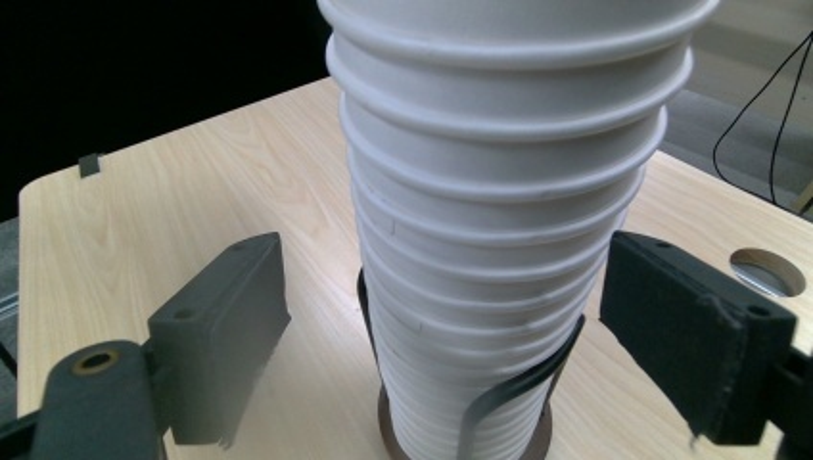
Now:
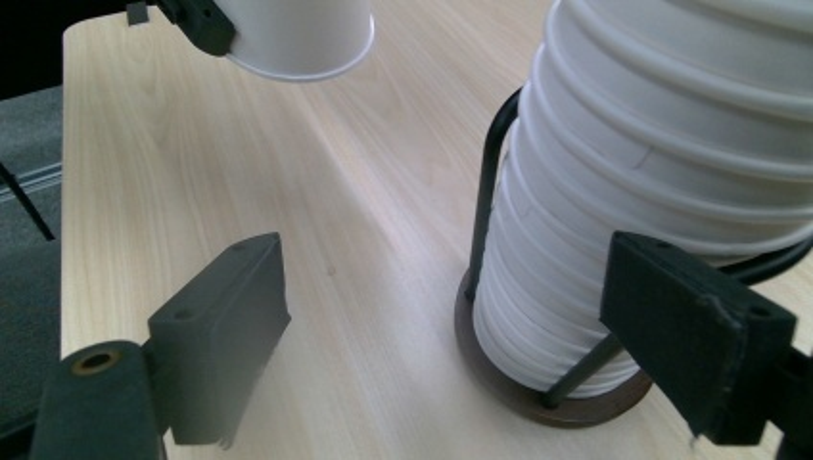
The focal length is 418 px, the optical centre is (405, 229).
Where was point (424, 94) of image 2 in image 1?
[348, 211]
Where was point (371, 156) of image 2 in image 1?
[302, 276]
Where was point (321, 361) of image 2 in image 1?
out of view
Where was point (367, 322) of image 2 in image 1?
[303, 439]
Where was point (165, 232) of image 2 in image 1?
hidden
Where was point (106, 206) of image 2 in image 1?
[59, 358]
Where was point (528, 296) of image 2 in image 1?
[407, 410]
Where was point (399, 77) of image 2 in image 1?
[326, 197]
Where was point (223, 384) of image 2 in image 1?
on the gripper
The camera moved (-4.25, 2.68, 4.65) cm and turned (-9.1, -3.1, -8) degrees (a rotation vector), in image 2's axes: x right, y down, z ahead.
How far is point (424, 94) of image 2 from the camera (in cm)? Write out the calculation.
Same point in image 1: (348, 211)
Lens distortion: small
Without the rotation = (348, 211) rotated by (9.1, 3.1, 8) degrees = (378, 138)
Parallax in x = 378 - 424 = -46 px
Pixels from centre = 378 - 405 = -27 px
Depth = (focal length * move right - pixels from centre * move ahead) / parallax = (418 * (-4.25) - (-27) * 4.65) / (-46) = (-1776.5 - (-125.55)) / (-46) = -1650.95 / (-46) = 35.9 cm
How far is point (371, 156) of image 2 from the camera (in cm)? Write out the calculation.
Same point in image 1: (302, 276)
Lens distortion: small
Without the rotation = (302, 276) rotated by (9.1, 3.1, 8) degrees = (325, 196)
Parallax in x = 325 - 371 = -46 px
Pixels from centre = 325 - 405 = -80 px
Depth = (focal length * move right - pixels from centre * move ahead) / parallax = (418 * (-4.25) - (-80) * 4.65) / (-46) = (-1776.5 - (-372)) / (-46) = -1404.5 / (-46) = 30.5 cm
